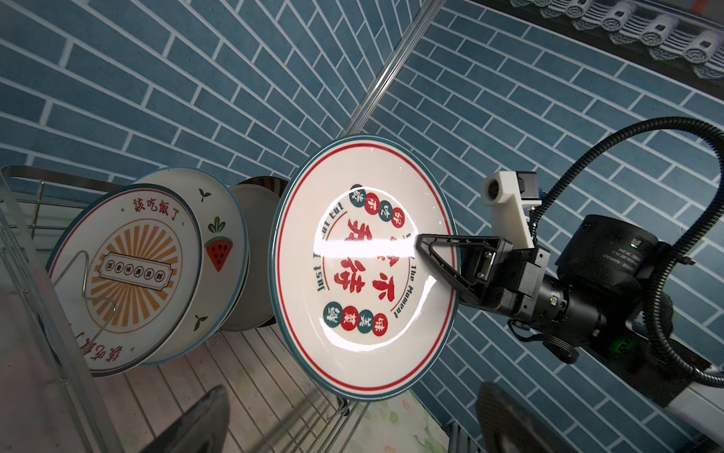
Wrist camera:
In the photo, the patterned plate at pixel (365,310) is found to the right of the gripper.
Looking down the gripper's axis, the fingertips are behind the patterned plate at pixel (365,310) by 4.3 inches.
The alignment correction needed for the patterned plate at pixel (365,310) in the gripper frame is 0.5 inches to the right and 2.2 inches down.
